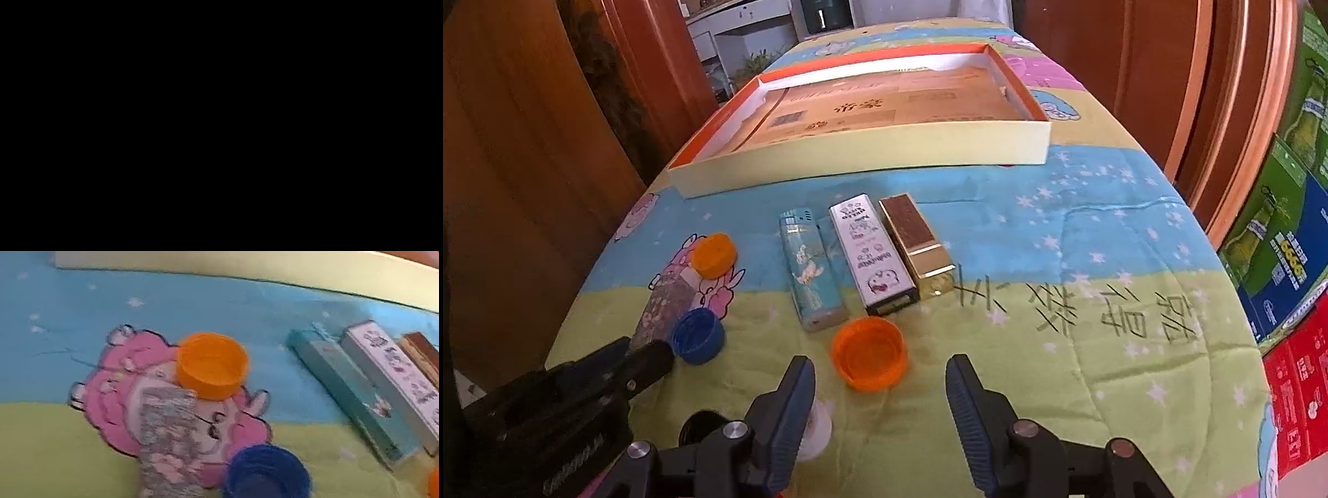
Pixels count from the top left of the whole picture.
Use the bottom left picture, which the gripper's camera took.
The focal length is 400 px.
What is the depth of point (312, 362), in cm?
17.8
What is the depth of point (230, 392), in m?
0.162
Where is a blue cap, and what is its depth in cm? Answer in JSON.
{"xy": [268, 486], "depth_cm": 13.6}
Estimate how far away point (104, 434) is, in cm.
14.7
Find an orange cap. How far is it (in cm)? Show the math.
Location: (211, 363)
Edge pixels: (175, 361), (248, 371)
Apparent size = sqrt((248 - 175)^2 + (371 - 361)^2) = 74 px
Physical size: about 3.0 cm
Distance = focal length * physical size / apparent size = 400 * 3.0 / 74 = 16.2 cm
